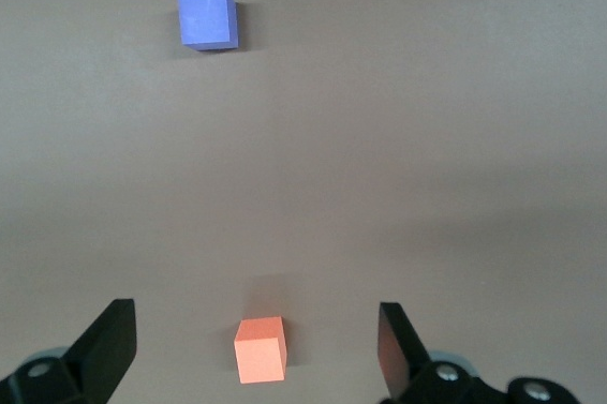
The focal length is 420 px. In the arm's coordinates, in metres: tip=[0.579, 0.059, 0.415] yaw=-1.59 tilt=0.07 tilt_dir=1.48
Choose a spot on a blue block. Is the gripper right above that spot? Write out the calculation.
Blue block: at (207, 13)
Where the gripper would land: (297, 168)
Error right in the picture ≈ -0.105 m
Error up in the picture ≈ 0.198 m
Picture right, in the arm's axes = (cos(yaw), sin(yaw)) = (cos(-1.59), sin(-1.59)) = (-0.019, -1.000)
Picture up, in the arm's axes = (-sin(yaw), cos(yaw)) = (1.000, -0.019)
Move = error right × picture right + error up × picture up = -0.105 × (-0.019, -1.000) + 0.198 × (1.000, -0.019) = (0.200, 0.101) m
New position = tip + move = (0.579, 0.059) + (0.200, 0.101) = (0.779, 0.160) m
Length of the move = √(0.200² + 0.101²) = 0.224 m
Lined up (within 0.02 m)? 0.224 ≥ 0.02, so no
